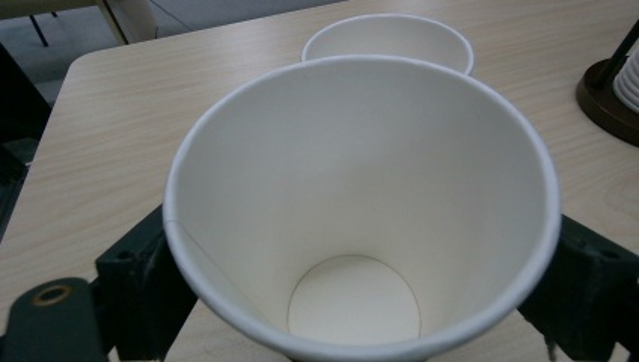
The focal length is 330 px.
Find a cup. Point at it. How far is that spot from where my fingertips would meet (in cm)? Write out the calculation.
Where the fingertips would meet: pixel (347, 203), depth ~ 11.4 cm
Cup: pixel (362, 196), depth ~ 12.9 cm
Ahead = object depth - fingertip depth = 12.9 - 11.4 = 1.5 cm
Right of the fingertips ~ 0.7 cm
Down from the fingertips ~ -0.1 cm
Distance = sqrt(ahead**2 + right**2 + down**2) = sqrt(1.5**2 + 0.7**2 + (-0.1)**2) = 1.7 cm
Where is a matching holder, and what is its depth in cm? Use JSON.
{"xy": [602, 97], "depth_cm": 23.5}
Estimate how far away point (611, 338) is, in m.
0.06
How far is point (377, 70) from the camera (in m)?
0.10
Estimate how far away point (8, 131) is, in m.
1.04
